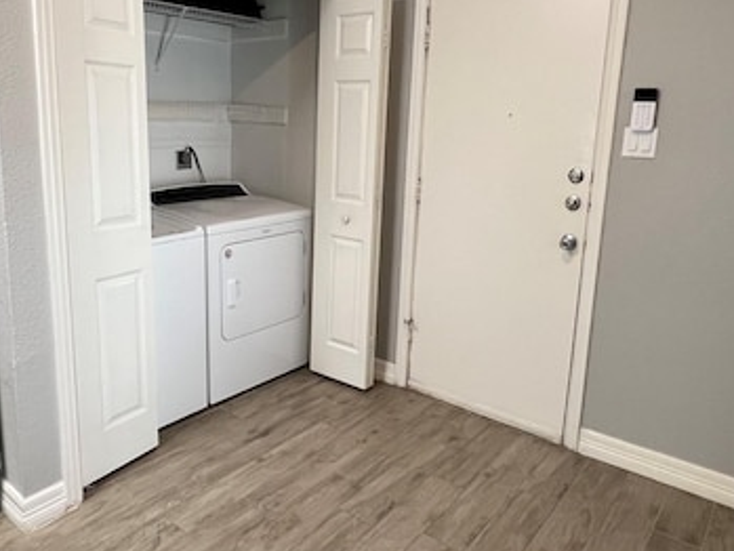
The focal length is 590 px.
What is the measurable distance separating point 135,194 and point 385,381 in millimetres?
1676

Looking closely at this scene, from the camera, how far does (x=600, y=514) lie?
2.25m

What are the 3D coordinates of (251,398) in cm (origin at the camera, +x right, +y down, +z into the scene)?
(-58, 59, 290)

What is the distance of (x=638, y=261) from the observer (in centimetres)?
235

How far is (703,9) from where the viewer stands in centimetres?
207

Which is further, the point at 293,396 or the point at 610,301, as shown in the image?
the point at 293,396

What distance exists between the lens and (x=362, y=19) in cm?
260

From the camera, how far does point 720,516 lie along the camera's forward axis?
228cm

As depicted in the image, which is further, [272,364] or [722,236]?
[272,364]

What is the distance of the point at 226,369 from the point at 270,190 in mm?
1074

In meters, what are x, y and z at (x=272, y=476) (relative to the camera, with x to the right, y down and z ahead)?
(-0.38, 0.77, 2.31)

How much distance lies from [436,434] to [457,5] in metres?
1.89

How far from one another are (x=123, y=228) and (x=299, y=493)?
1.17m

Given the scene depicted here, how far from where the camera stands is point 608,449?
2.56m

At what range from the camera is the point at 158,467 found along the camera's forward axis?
7.59ft

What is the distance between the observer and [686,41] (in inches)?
83.1

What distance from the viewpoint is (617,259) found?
2.39 m

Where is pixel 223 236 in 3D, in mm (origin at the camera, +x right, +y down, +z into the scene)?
(-648, -182, 2581)

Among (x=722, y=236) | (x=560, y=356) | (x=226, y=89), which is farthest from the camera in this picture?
(x=226, y=89)

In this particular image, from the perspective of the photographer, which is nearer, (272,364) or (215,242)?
(215,242)

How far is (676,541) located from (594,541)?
0.28 meters

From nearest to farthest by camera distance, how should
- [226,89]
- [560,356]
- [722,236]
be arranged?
[722,236]
[560,356]
[226,89]

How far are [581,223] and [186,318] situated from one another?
1.69m
